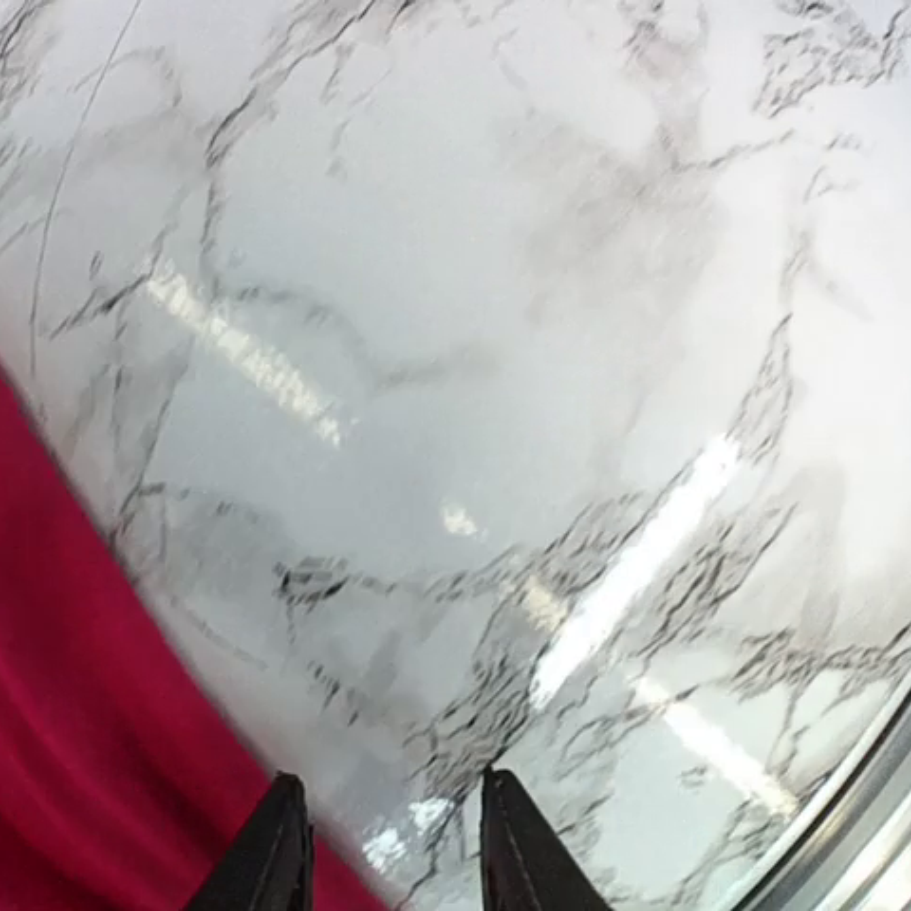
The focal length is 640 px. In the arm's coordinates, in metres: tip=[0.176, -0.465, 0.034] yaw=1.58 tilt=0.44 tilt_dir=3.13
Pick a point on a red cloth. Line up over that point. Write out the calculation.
Red cloth: pixel (12, 741)
Spot straight below the gripper: (395, 739)
Error right in the picture ≈ -0.081 m
Error up in the picture ≈ -0.003 m
Picture right, in the arm's axes = (cos(yaw), sin(yaw)) = (cos(1.58), sin(1.58)) = (-0.009, 1.000)
Picture up, in the arm's axes = (-sin(yaw), cos(yaw)) = (-1.000, -0.009)
Move = error right · picture right + error up · picture up = -0.081 · (-0.009, 1.000) + (-0.003) · (-1.000, -0.009) = (0.004, -0.081) m
Goal = tip + move = (0.176, -0.465) + (0.004, -0.081) = (0.180, -0.546) m
Length of the move = √(0.004² + (-0.081)²) = 0.081 m
Lined up to begin with (within 0.02 m)? 0.081 ≥ 0.02, so no
